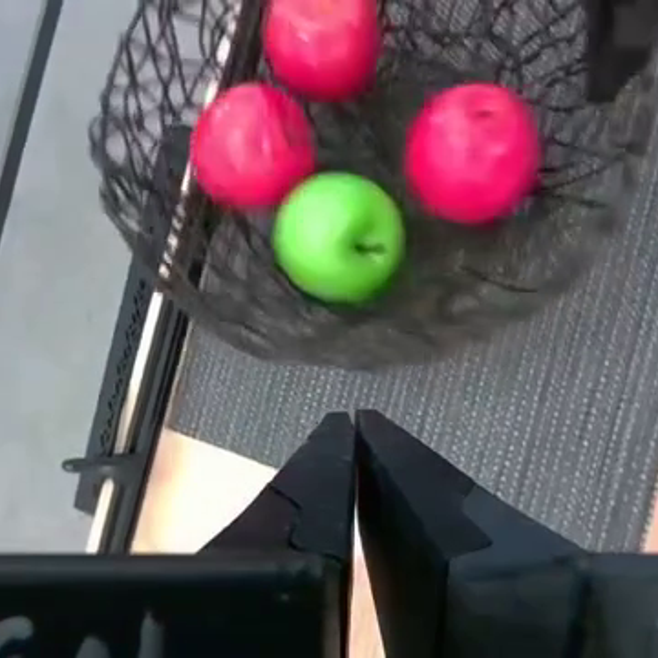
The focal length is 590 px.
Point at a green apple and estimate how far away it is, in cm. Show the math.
Pixel: (339, 236)
Endpoints: (285, 201), (392, 272)
Size in the image = √((392 − 285)² + (272 − 201)²) = 128 px
Actual size ≈ 8.6 cm
Distance = focal length × actual size ÷ size in the image = 590 × 8.6 ÷ 128 = 39.6 cm
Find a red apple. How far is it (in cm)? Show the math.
Pixel: (322, 37)
Endpoints: (265, 51), (379, 51)
Size in the image = 379 − 265 = 114 px
Actual size ≈ 7.7 cm
Distance = focal length × actual size ÷ size in the image = 590 × 7.7 ÷ 114 = 39.9 cm
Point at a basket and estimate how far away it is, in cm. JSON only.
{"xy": [481, 275], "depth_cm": 41.7}
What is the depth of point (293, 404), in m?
0.467
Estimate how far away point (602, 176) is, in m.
0.394
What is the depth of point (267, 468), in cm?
47.3
